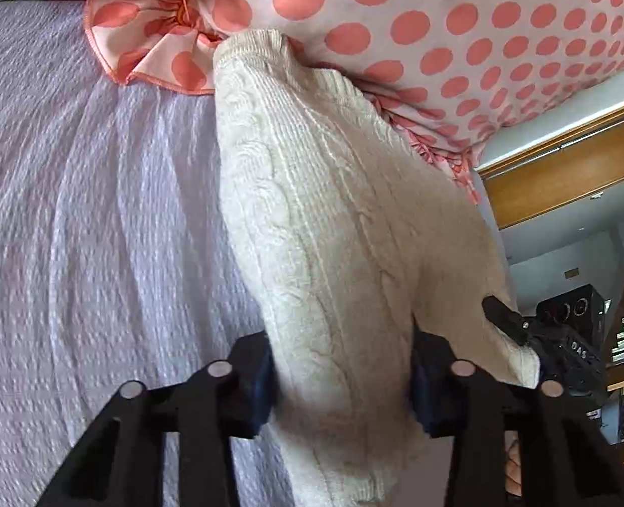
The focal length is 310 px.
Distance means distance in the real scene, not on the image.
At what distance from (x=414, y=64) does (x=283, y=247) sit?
20.9 cm

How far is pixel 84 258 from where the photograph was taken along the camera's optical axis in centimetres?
8.7

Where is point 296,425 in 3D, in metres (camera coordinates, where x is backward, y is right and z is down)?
(-0.089, -0.006, 0.055)

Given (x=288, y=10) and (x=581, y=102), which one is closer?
(x=288, y=10)

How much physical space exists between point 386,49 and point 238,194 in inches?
6.77

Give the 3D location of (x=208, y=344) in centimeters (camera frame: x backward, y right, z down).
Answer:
(-11.2, -4.1, 3.5)

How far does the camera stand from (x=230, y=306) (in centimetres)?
12.4

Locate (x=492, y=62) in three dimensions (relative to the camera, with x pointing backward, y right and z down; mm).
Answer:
(-218, 169, -184)

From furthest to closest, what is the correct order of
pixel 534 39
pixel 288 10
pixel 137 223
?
pixel 534 39
pixel 288 10
pixel 137 223

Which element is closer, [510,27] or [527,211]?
[510,27]

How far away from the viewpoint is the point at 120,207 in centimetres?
10.2

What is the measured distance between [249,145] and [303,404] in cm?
9.4

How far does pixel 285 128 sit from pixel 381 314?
78 mm

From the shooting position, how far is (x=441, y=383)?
0.08 meters

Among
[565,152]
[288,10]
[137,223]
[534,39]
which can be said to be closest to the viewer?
[137,223]

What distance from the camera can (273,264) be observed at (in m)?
0.10

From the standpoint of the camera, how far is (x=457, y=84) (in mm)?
245

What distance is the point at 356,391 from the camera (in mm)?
88

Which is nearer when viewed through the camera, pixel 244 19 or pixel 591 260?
pixel 244 19

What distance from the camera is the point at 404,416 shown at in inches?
3.68

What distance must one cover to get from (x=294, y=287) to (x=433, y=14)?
0.21 metres

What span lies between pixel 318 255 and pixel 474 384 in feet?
0.20

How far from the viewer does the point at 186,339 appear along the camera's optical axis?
10.6cm
